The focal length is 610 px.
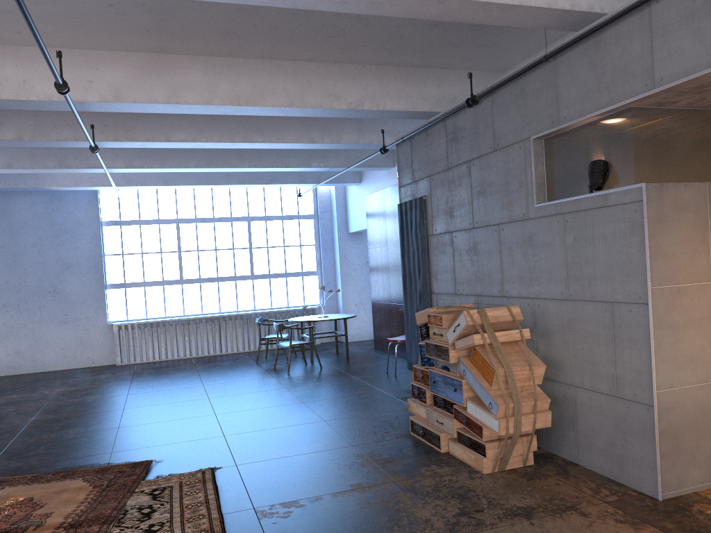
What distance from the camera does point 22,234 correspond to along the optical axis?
12.2 metres

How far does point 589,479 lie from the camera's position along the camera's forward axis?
4.63 metres

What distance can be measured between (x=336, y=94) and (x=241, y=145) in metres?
2.16

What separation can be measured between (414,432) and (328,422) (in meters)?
1.18

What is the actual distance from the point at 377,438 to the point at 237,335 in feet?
26.3

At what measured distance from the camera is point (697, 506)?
4.02 m

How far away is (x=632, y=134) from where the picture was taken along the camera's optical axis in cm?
432

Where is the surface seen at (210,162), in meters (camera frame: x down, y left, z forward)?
(-1.92, 2.79, 10.03)

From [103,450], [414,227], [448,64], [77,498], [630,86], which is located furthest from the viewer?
[414,227]

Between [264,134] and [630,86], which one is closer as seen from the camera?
[630,86]

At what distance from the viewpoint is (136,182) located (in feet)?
37.6

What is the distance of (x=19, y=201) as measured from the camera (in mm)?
12226

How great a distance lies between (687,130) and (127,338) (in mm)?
11350

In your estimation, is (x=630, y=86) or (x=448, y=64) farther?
(x=448, y=64)

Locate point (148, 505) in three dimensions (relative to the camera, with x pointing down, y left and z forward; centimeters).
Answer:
(168, 173, 459)

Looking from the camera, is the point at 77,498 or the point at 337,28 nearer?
the point at 77,498

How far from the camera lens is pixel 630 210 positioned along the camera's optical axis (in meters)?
4.24

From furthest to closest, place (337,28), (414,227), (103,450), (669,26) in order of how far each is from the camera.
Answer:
(414,227) → (103,450) → (337,28) → (669,26)

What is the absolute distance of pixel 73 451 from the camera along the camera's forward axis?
630 cm

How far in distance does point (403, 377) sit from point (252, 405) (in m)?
2.38

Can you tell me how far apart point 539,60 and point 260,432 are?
456 cm

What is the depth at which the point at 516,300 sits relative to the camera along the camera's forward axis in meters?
5.67

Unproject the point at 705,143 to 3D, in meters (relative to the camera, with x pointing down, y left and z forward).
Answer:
(-1.01, -2.39, 4.55)
